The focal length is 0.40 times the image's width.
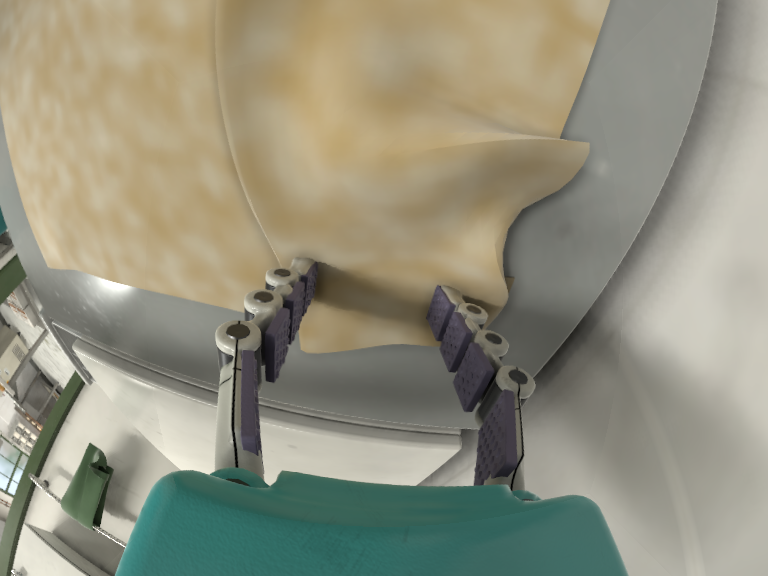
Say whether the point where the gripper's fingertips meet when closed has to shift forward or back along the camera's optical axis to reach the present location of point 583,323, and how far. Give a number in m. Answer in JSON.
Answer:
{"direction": "forward", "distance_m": 0.060}

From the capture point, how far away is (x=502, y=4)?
0.076 m

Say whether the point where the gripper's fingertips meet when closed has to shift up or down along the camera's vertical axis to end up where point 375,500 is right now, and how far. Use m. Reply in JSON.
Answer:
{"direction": "down", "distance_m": 0.026}

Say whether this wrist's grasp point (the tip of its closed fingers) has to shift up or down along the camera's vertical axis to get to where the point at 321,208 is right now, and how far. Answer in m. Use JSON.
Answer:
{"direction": "up", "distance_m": 0.043}

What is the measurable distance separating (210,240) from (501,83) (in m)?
0.165

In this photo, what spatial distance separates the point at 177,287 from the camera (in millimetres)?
175

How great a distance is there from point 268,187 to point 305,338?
0.299 ft

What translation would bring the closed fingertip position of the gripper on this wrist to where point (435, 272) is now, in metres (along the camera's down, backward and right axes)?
(-0.016, -0.006, 0.030)

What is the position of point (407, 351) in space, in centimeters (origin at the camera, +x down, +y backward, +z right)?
(4.3, -20.2, 1.6)

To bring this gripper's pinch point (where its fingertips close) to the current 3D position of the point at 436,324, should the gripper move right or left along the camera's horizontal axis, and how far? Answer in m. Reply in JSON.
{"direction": "right", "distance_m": 0.030}

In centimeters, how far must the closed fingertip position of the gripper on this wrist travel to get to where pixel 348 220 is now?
4.4

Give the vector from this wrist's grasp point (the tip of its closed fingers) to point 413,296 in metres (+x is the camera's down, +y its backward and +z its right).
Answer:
(-0.003, -0.017, 0.019)

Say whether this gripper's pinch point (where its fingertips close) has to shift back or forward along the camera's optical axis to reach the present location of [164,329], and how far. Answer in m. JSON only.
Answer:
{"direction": "forward", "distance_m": 0.057}

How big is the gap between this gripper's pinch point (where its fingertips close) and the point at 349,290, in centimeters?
2.3

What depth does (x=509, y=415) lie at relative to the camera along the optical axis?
3.13 inches

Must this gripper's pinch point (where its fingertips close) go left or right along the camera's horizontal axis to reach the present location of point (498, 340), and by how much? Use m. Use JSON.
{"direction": "right", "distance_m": 0.050}

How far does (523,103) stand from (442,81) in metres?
0.036

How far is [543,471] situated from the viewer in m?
0.204

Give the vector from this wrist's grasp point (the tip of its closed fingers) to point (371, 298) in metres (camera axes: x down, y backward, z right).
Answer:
(-0.002, -0.018, -0.004)

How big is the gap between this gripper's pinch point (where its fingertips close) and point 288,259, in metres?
0.052
